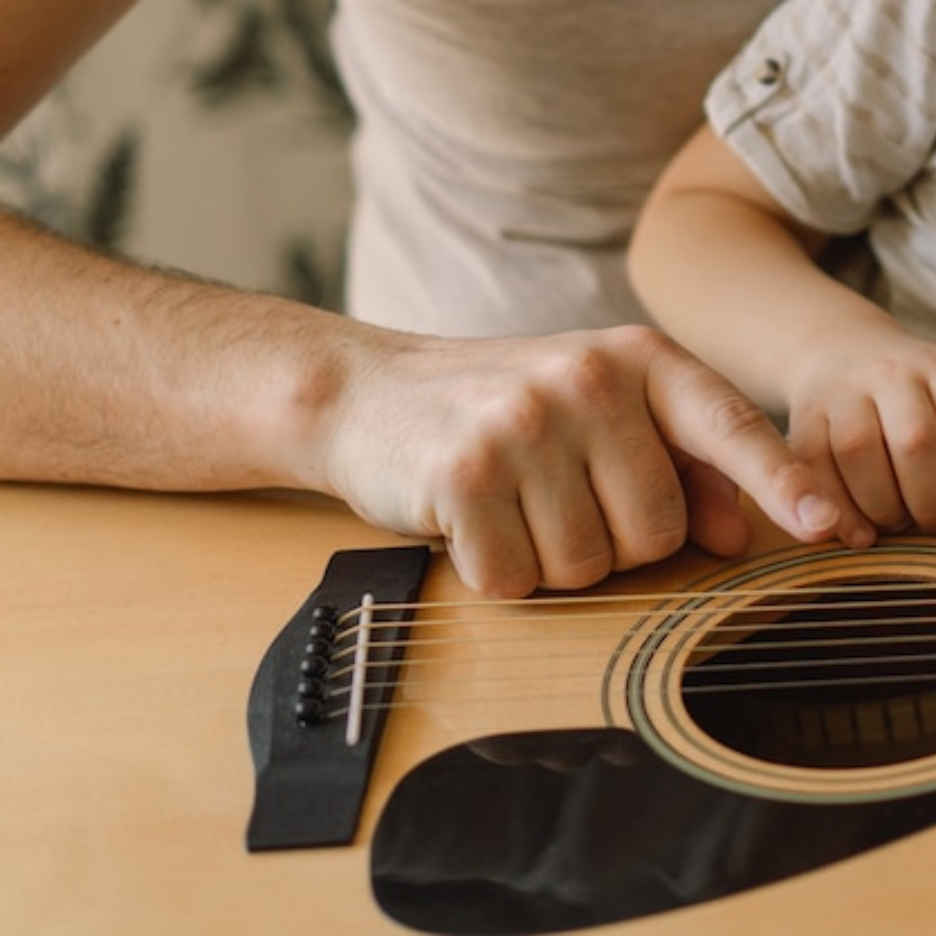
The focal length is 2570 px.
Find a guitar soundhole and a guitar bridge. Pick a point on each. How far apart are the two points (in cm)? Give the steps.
Guitar soundhole: pixel (858, 674), depth ≈ 82.6 cm
Guitar bridge: pixel (328, 699), depth ≈ 80.0 cm
Difference across the image ≈ 16.7 cm
Depth difference = 82.6 − 80.0 = 2.6 cm
Straight-line distance = √(difference across the image² + depth difference²) = √(16.7² + 2.6²) = 16.9 cm
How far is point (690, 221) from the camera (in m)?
0.99
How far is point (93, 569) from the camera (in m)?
0.87
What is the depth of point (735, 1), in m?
1.05
